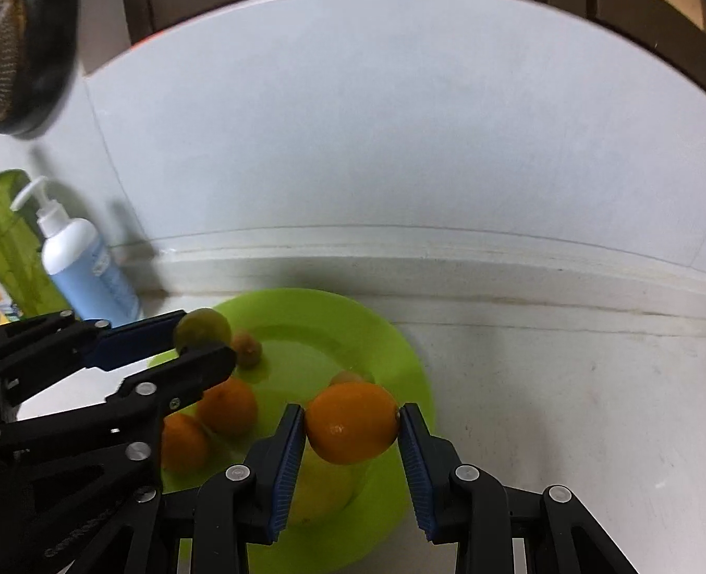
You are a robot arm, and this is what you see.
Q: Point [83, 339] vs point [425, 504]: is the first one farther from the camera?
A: Yes
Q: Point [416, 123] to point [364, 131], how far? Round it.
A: Looks like 4 cm.
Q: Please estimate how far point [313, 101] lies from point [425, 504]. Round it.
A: Just about 22 cm.
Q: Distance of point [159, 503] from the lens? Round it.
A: 6 cm or so.
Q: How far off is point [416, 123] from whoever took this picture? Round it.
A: Depth: 19 cm.
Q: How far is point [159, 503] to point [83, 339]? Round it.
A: About 9 cm.
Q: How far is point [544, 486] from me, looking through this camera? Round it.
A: 15 cm.
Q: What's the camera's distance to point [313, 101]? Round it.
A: 19 cm.
